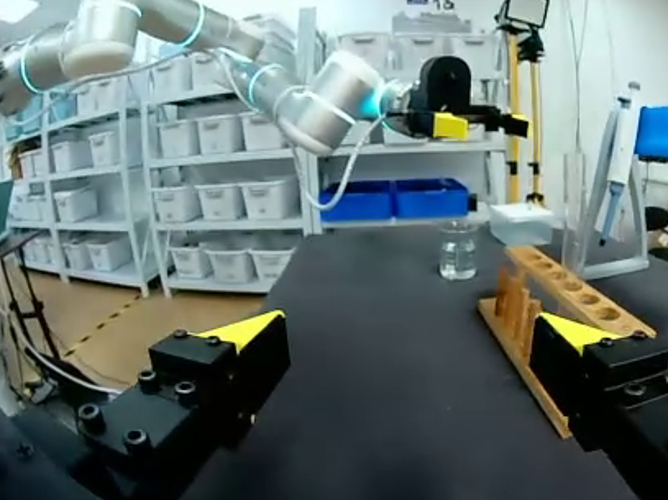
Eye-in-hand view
Where along the depth axis is the spot at pixel 473,163, counting from the camera?
=> About 7.5 ft
I want to know how far the spot at pixel 186,169 is from the camera.
=> About 8.6 ft
The spot at pixel 222,238 or the spot at pixel 442,245: which one is farther away from the camera?
=> The spot at pixel 222,238
If you stretched a string from the spot at pixel 186,169 straight to the spot at pixel 642,48, how long would it be?
=> About 13.6 ft
Estimate how far from the lens the spot at pixel 642,48 is.
=> About 5.7 ft
Identify the one closer to the camera: the spot at pixel 468,238 or the spot at pixel 545,66.
=> The spot at pixel 468,238
how far away is the spot at pixel 473,163 from the spot at pixel 545,66
=> About 3.3 ft
